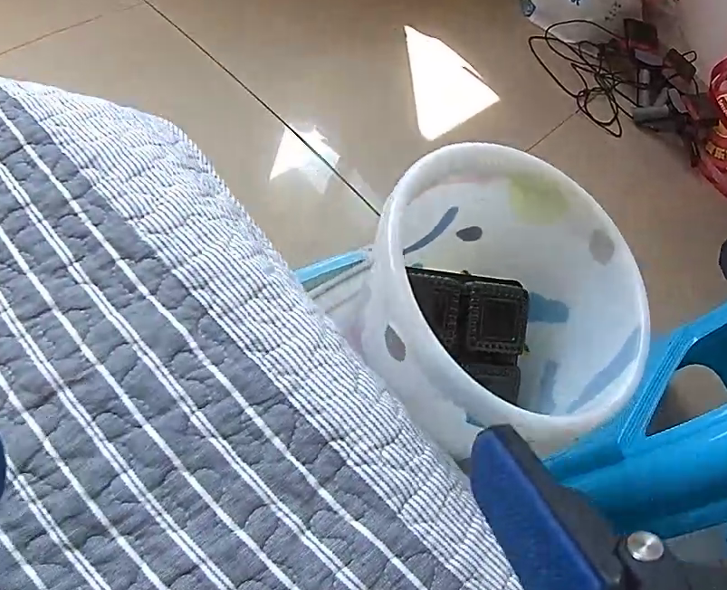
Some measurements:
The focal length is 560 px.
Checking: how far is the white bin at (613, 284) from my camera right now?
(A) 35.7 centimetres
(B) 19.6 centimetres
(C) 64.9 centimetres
A
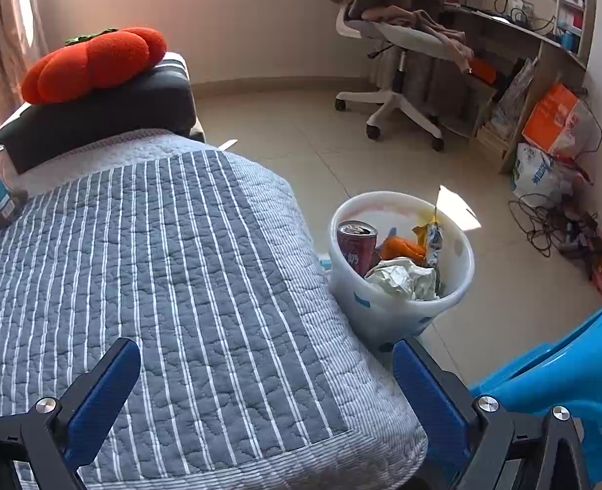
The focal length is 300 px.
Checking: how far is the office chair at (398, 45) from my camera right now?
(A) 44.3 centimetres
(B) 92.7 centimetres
B
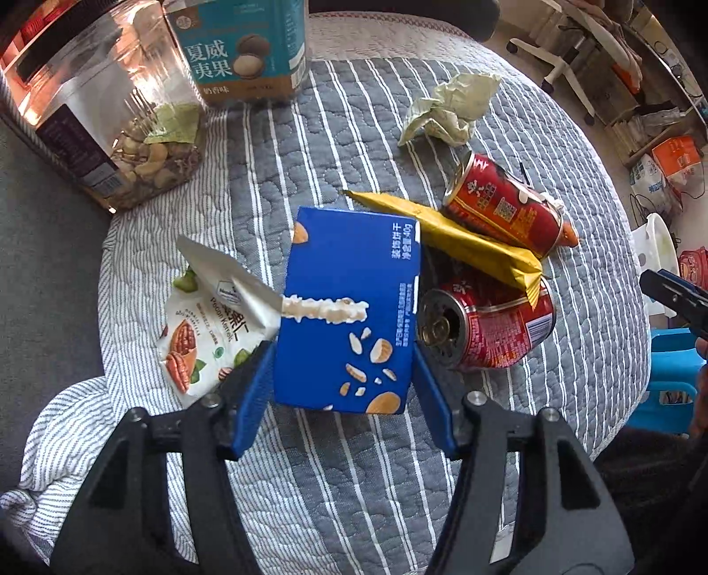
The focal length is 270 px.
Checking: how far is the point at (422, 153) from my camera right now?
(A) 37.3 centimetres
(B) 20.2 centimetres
B
